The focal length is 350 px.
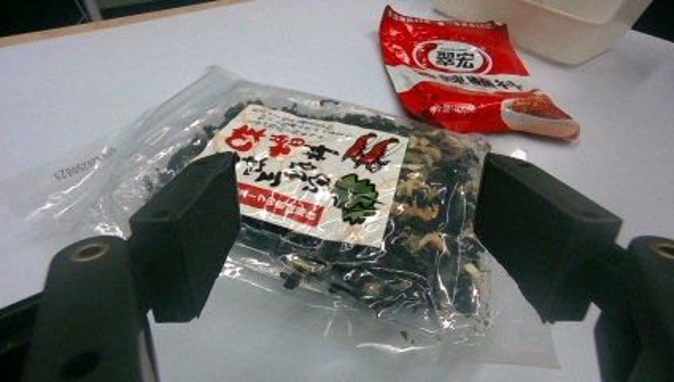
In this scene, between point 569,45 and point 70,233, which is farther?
point 569,45

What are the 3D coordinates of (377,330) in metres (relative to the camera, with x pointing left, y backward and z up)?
(-0.018, -0.157, -0.063)

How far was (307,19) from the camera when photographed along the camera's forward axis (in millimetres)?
432

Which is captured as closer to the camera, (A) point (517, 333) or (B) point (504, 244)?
(B) point (504, 244)

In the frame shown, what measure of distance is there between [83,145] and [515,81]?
38.6cm

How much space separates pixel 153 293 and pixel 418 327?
0.118 m

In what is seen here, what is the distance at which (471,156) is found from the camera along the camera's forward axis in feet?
0.783

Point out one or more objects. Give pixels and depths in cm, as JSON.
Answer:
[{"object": "red sachet", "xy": [464, 72], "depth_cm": 36.0}]

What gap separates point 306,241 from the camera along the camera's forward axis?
17.7 cm

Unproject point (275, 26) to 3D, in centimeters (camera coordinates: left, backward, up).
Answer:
(7.3, -40.8, 19.6)

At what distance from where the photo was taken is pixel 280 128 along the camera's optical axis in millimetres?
241

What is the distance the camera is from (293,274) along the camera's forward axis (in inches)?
6.58

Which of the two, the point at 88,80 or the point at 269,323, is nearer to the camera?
the point at 269,323

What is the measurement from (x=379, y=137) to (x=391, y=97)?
9.5 centimetres

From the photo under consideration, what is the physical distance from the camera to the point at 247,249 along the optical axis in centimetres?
17.6

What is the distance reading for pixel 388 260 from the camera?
0.554ft

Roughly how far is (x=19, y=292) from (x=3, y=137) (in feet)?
0.445

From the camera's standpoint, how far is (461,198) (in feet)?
0.680
